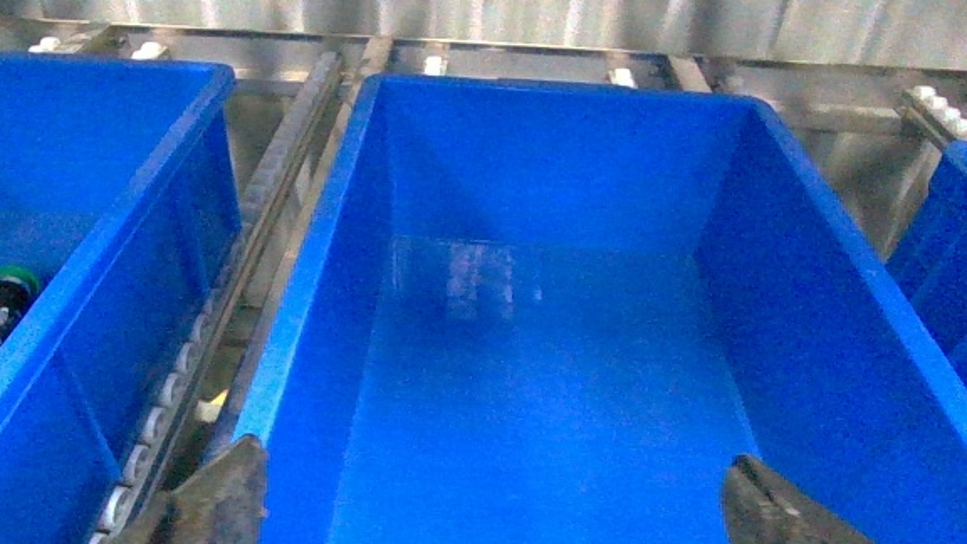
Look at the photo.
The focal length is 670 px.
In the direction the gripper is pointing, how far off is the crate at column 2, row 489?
0.165 m
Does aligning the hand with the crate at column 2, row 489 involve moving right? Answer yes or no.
no
